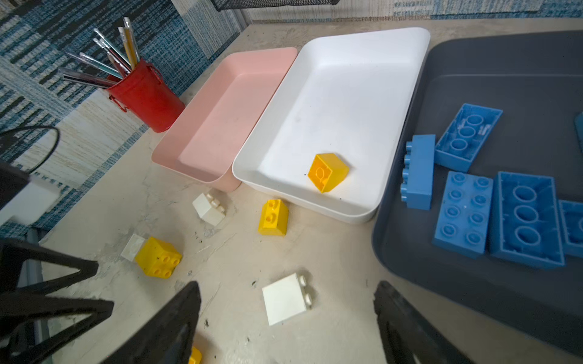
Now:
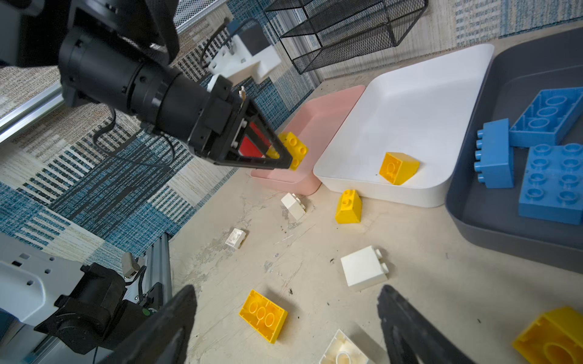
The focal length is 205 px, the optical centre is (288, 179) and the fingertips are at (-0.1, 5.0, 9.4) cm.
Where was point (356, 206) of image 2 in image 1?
[280, 221]
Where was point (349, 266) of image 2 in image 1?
[271, 299]
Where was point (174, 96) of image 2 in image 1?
out of view
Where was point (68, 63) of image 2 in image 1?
out of view
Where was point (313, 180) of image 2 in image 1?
[232, 179]
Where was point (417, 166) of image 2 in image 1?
[347, 170]
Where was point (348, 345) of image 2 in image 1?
out of view
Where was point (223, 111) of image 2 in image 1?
out of view
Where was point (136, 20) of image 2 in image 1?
out of view
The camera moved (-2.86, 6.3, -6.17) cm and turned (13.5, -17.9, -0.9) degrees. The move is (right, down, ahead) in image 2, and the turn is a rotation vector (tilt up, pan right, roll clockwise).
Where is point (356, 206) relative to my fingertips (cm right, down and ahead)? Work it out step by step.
Match in image 1: (280, 221)
Lens distortion: small
With the camera's turn undone = (280, 221) rotated by (-13.5, 17.9, 0.9) degrees = (347, 279)
Shift in y = 279 - 206 = 73 px
Pixels from centre = 279 - 179 = 100 px
Depth = (focal length * move down - pixels from centre * move ahead) / shift = (205 * 6.3 - 100 * (-6.17)) / 73 = (1291.5 - (-617)) / 73 = 1908.5 / 73 = 26.1 cm
Right of the camera ≈ 8.6 cm
Down from the camera ≈ 3.2 cm
From the fingertips = (right, down, depth) - fingertips = (8.6, 3.2, 26.1) - (-0.1, 5.0, 9.4) = (8.7, -1.8, 16.7) cm
Would the fingertips close on that exact spot? no
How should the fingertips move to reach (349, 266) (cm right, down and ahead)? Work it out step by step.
Match in image 1: (271, 299)
Lens distortion: small
With the camera's turn undone = (271, 299) rotated by (-13.5, 17.9, 0.9) degrees = (337, 381)
Shift in y = 381 - 266 = 115 px
Pixels from centre = 381 - 179 = 202 px
Depth = (focal length * move down - pixels from centre * move ahead) / shift = (205 * 6.3 - 202 * (-6.17)) / 115 = (1291.5 - (-1246.34)) / 115 = 2537.84 / 115 = 22.1 cm
Right of the camera ≈ 6.6 cm
Down from the camera ≈ 8.8 cm
From the fingertips = (right, down, depth) - fingertips = (6.6, 8.8, 22.1) - (-0.1, 5.0, 9.4) = (6.7, 3.8, 12.7) cm
Would the fingertips close on that exact spot? no
